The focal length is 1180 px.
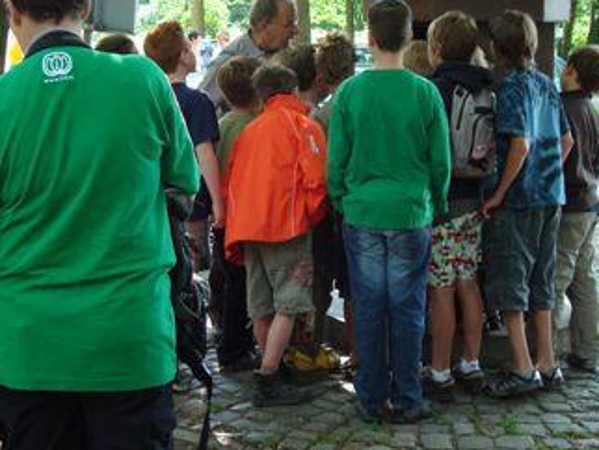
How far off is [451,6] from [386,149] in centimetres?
173

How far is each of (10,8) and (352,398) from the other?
3.36 meters

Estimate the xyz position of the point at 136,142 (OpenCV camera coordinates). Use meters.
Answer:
(-0.39, -0.20, 2.80)

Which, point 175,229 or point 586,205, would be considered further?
point 586,205

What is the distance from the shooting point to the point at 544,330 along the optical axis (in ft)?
19.4

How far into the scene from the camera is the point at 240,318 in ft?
20.7

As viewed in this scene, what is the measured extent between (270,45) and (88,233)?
3740 millimetres

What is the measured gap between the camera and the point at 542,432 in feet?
17.4

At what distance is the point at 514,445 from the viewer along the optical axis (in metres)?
5.15

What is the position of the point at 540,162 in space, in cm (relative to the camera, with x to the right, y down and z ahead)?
(113, -29, 557)

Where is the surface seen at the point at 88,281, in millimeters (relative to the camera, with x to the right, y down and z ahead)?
(-493, 132, 2762)

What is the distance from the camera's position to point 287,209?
554 centimetres

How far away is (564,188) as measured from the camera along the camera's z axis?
19.3ft

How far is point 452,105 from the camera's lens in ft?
18.1

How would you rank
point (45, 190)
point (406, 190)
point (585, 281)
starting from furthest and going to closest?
point (585, 281)
point (406, 190)
point (45, 190)

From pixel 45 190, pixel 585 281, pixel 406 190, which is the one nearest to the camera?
pixel 45 190

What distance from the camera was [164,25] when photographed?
5.89 meters

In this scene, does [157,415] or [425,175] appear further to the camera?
[425,175]

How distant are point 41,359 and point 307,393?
3.17 metres

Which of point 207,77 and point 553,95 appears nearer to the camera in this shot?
point 553,95

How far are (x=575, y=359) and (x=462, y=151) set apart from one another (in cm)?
147

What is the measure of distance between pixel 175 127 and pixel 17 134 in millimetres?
403

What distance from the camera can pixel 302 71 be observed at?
19.3 feet
